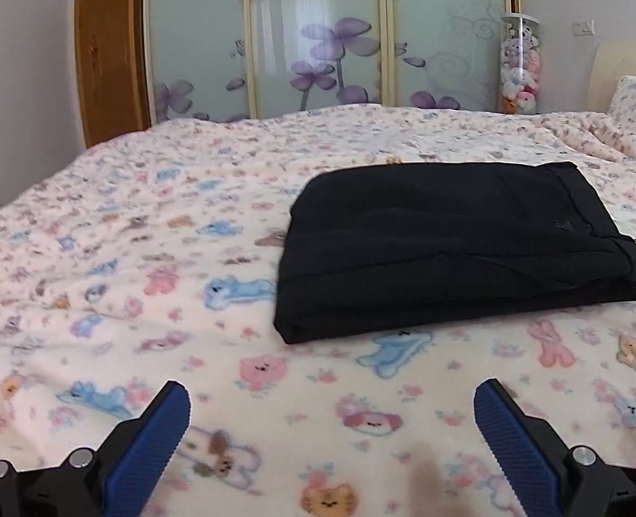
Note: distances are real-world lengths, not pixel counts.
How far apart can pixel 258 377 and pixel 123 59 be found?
2841 mm

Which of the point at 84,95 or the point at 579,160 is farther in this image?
the point at 84,95

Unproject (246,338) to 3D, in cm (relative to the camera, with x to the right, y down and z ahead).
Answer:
(-4.5, 4.9, 20.6)

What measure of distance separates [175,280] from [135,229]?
176 millimetres

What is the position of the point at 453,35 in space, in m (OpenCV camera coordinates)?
(0.843, -1.471, 1.770)

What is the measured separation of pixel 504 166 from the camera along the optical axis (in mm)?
332

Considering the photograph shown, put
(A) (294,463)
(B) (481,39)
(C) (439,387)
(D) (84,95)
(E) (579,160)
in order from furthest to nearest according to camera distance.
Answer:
(D) (84,95) → (B) (481,39) → (E) (579,160) → (C) (439,387) → (A) (294,463)

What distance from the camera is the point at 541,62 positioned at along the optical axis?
1527 millimetres

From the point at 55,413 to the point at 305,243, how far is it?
0.674 feet

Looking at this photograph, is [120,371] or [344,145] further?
[344,145]

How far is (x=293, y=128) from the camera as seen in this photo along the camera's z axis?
100.7 cm

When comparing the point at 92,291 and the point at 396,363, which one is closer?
the point at 396,363

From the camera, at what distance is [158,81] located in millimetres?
1971

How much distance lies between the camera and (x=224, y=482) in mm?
117

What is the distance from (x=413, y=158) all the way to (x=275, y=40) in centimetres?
186.2

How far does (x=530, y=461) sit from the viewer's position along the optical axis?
0.06 metres

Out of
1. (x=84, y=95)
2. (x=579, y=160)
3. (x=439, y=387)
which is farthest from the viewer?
(x=84, y=95)

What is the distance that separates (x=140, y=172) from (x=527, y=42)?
2150 mm

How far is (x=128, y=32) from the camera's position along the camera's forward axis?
174.2cm

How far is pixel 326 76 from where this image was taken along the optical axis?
6.445 feet

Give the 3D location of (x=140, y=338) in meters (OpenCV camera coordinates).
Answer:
(-0.115, 0.049, 0.197)

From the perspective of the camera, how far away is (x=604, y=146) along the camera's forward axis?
709mm

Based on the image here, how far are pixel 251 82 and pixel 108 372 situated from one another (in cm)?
219.8
